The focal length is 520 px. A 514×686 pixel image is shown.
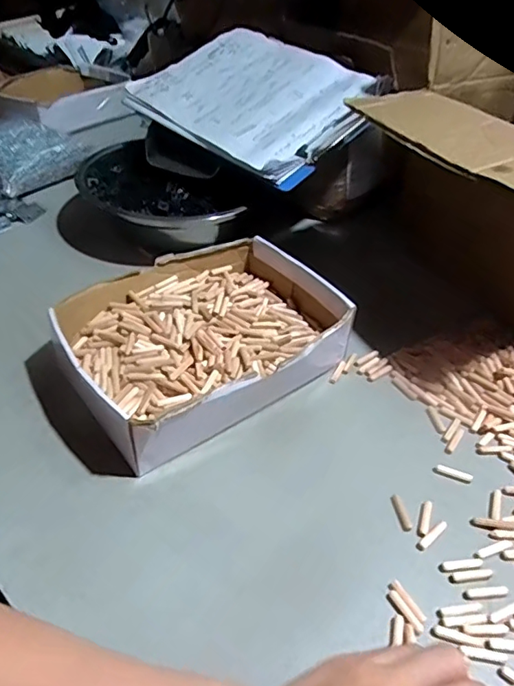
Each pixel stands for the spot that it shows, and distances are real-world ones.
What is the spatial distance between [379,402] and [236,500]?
0.168 meters

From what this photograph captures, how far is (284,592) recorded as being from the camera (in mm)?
351

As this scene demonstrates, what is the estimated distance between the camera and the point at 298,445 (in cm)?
43.0

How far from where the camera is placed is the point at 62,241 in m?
0.673

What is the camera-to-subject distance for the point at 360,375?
50.9 cm

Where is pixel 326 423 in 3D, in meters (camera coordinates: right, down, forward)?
(0.060, 0.069, 0.451)

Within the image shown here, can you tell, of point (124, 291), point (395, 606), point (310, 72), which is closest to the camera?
point (395, 606)

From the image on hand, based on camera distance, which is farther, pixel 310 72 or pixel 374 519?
pixel 310 72

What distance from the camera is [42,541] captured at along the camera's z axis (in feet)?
1.222

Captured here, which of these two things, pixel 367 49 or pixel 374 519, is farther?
pixel 367 49

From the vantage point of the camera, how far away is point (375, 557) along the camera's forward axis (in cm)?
37.0

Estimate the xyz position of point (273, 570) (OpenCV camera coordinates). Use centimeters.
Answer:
(1.2, 15.6, 36.1)

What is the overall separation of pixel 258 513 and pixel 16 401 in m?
0.240

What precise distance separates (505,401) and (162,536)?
1.052 feet

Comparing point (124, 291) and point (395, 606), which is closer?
point (395, 606)

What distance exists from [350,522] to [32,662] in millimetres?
223

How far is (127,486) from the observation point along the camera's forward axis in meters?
0.406

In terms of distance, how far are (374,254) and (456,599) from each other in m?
0.446

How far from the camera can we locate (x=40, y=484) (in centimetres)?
40.4

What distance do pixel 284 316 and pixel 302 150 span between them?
0.203 metres

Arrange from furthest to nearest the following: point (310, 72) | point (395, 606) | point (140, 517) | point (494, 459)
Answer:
1. point (310, 72)
2. point (494, 459)
3. point (140, 517)
4. point (395, 606)

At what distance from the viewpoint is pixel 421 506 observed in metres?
0.402

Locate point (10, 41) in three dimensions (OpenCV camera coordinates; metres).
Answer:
(-0.657, -0.804, 1.398)
